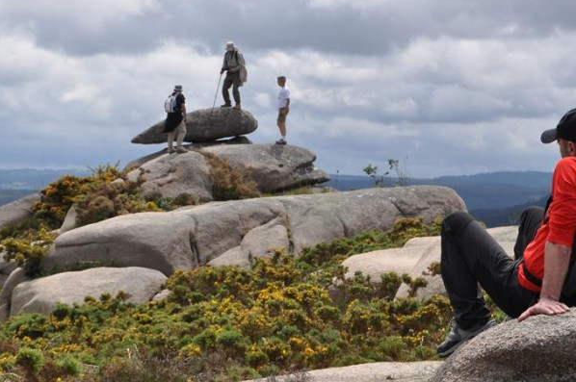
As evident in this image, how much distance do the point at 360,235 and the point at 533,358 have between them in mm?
19446

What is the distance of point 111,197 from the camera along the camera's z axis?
2878cm

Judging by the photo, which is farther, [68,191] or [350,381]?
[68,191]

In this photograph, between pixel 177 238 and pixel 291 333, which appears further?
pixel 177 238

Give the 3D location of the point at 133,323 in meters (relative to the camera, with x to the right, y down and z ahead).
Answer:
(-2.91, 2.50, 17.41)

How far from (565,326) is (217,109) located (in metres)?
31.7

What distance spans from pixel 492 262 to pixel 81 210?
22225 mm

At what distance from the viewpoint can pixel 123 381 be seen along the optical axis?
39.6 feet

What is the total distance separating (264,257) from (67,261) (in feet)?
16.8

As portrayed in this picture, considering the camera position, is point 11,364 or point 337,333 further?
point 337,333

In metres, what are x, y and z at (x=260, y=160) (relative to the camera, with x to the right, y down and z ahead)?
(-1.03, -1.16, 34.37)

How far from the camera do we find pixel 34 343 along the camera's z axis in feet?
52.7

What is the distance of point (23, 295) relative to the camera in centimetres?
2163

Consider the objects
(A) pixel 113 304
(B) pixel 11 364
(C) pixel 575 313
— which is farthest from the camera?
(A) pixel 113 304

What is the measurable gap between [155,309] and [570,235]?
13.9 meters

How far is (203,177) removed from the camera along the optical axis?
31621mm

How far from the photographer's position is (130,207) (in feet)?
93.1

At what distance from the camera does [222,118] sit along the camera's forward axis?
37.3m

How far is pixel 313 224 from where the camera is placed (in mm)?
27079

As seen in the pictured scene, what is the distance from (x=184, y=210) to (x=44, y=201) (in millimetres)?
7150

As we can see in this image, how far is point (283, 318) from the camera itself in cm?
1562

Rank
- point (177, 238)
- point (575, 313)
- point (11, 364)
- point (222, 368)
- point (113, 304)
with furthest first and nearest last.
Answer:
point (177, 238) > point (113, 304) > point (222, 368) > point (11, 364) > point (575, 313)

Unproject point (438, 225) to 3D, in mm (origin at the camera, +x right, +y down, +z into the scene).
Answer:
(4361, 1007, 26140)
